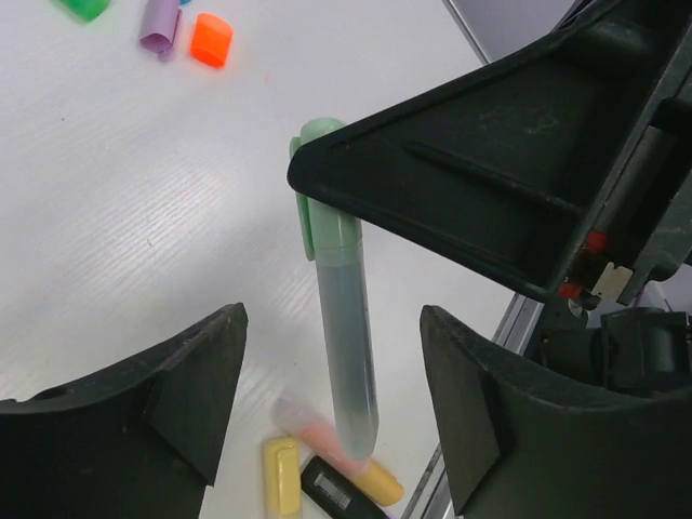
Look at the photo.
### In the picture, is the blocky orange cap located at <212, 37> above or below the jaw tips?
The blocky orange cap located at <212, 37> appears above the jaw tips in the picture.

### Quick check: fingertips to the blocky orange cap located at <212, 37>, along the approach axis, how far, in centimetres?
About 24.2cm, forward only.

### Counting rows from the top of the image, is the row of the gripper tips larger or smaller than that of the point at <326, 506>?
The row number is smaller for the gripper tips.

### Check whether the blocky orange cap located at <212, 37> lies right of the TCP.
No.

